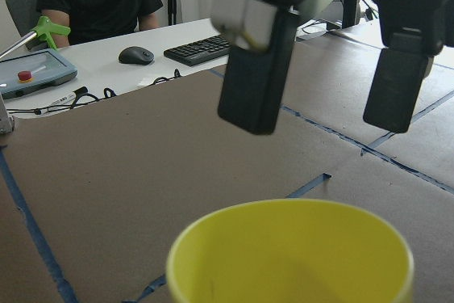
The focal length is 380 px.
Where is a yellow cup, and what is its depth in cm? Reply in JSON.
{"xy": [278, 250], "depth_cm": 14.0}
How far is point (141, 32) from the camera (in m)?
1.384
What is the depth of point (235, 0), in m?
0.141
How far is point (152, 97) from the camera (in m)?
0.683
